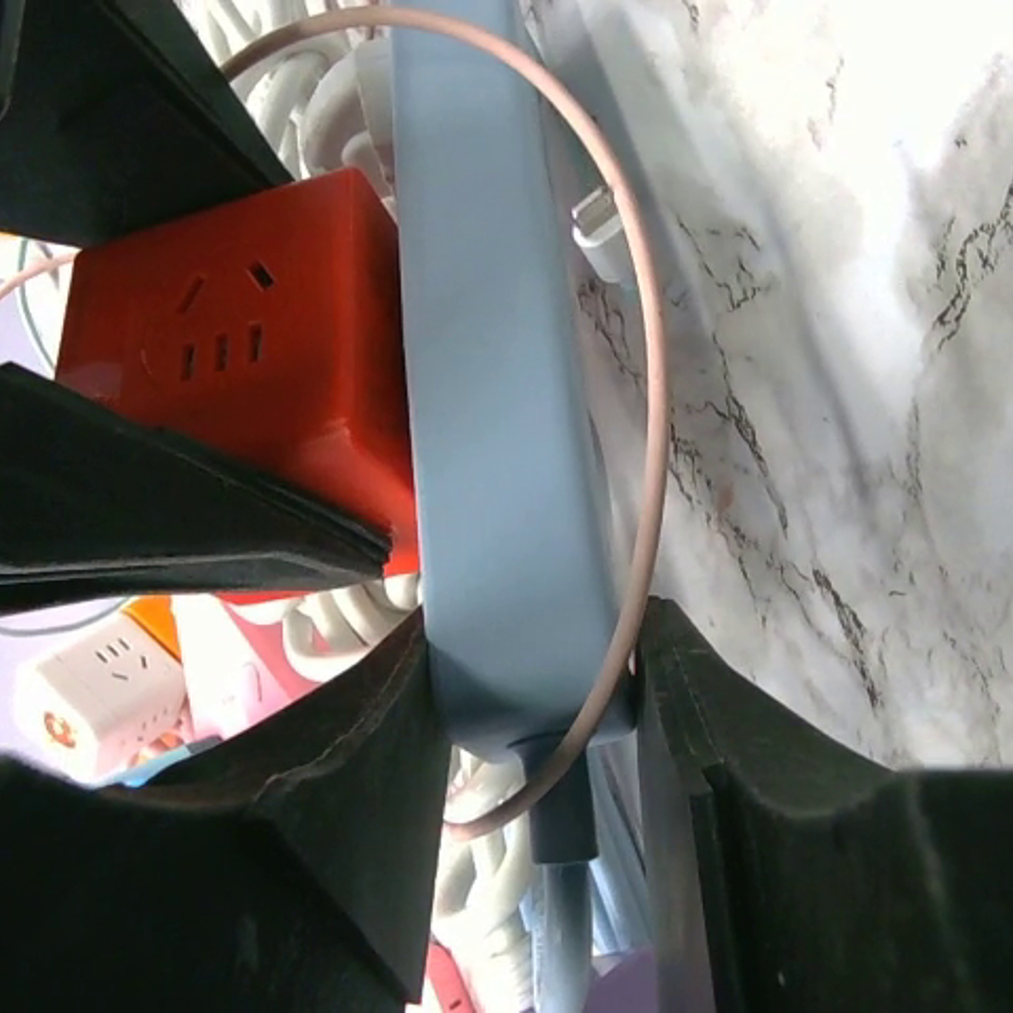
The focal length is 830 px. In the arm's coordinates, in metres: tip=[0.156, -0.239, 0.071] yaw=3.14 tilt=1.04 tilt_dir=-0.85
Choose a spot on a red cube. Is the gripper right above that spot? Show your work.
Red cube: at (250, 338)
Going straight down, the gripper lands at: (758, 569)
Offset right in the image ≈ -0.029 m
Offset up in the image ≈ 0.050 m
Image right, in the arm's axes = (cos(yaw), sin(yaw)) = (cos(3.14), sin(3.14)) = (-1.000, 0.002)
Image up, in the arm's axes = (-sin(yaw), cos(yaw)) = (-0.002, -1.000)
Move = offset right × image right + offset up × image up = -0.029 × (-1.000, 0.002) + 0.050 × (-0.002, -1.000) = (0.029, -0.050) m
New position = tip + move = (0.156, -0.239) + (0.029, -0.050) = (0.185, -0.289) m
Length of the move = √(0.029² + (-0.050)²) = 0.058 m
Lined up (within 0.02 m)? 0.058 ≥ 0.02, so no
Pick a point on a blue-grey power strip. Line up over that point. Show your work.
Blue-grey power strip: at (492, 423)
Going straight down, the gripper lands at: (758, 569)
Offset right in the image ≈ 0.005 m (measured in the arm's xy plane; from this camera angle, the point appears left of the landing spot)
Offset up in the image ≈ 0.036 m
Image right, in the arm's axes = (cos(yaw), sin(yaw)) = (cos(3.14), sin(3.14)) = (-1.000, 0.002)
Image up, in the arm's axes = (-sin(yaw), cos(yaw)) = (-0.002, -1.000)
Move = offset right × image right + offset up × image up = 0.005 × (-1.000, 0.002) + 0.036 × (-0.002, -1.000) = (-0.005, -0.036) m
New position = tip + move = (0.156, -0.239) + (-0.005, -0.036) = (0.151, -0.275) m
Length of the move = √((-0.005)² + (-0.036)²) = 0.036 m
Lined up before the move (within 0.02 m)? 0.036 ≥ 0.02, so no
